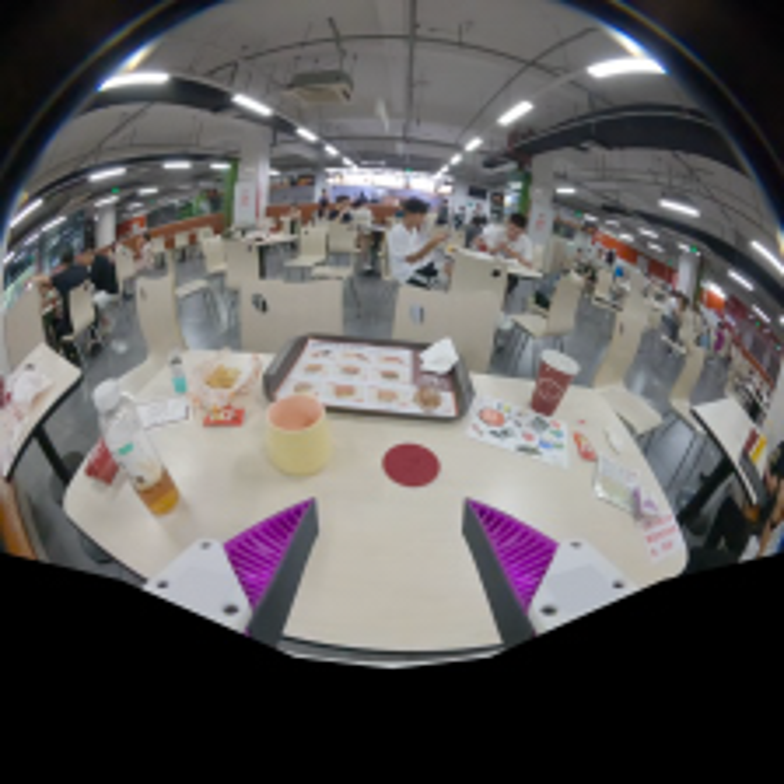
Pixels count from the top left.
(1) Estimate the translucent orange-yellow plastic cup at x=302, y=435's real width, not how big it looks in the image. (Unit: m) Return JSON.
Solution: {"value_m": 0.084}
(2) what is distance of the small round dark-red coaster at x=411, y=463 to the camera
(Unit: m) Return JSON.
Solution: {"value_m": 0.475}
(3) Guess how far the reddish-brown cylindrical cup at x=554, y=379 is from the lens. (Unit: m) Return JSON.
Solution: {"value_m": 0.559}
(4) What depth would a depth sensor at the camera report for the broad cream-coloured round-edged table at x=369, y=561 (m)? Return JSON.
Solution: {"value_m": 0.331}
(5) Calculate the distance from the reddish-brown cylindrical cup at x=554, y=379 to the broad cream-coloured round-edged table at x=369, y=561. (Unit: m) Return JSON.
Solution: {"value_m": 0.482}
